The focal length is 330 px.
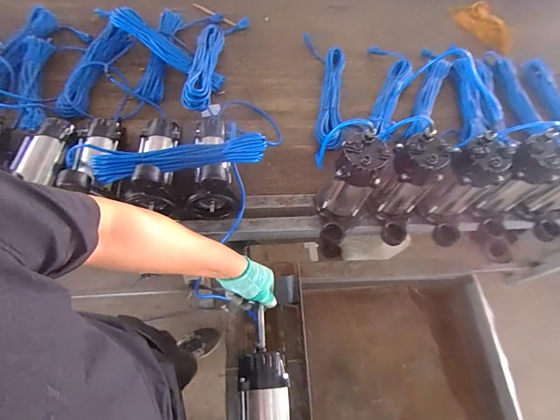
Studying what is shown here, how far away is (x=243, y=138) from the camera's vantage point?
27.41 inches

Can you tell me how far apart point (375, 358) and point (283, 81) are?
803mm

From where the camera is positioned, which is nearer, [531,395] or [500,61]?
[500,61]

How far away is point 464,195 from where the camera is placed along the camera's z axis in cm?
72.8

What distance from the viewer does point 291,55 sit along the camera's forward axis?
104.3 cm

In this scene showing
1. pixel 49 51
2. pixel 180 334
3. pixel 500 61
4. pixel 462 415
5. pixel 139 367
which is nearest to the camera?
pixel 139 367

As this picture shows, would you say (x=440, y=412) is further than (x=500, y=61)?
No

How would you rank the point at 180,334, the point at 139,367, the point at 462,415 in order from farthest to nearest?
the point at 180,334 > the point at 462,415 > the point at 139,367

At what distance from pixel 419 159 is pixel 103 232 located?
556 mm

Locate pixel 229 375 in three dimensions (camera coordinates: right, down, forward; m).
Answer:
(-0.098, 0.318, 0.635)

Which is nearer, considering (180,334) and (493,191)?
(493,191)

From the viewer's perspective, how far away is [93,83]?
898 millimetres

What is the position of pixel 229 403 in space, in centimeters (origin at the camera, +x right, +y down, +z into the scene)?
(-9.4, 36.0, 61.4)

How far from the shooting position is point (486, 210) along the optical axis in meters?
0.815

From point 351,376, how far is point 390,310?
0.190 meters

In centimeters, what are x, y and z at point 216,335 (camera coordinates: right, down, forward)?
(-25.7, 50.6, 133.1)

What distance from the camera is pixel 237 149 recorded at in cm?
70.3

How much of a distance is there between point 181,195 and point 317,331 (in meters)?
0.455

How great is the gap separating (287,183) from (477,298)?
53.1cm

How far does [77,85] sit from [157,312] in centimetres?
91.5

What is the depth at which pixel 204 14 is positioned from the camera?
1113 millimetres

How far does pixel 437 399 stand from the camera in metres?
0.742

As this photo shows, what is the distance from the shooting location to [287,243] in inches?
58.46
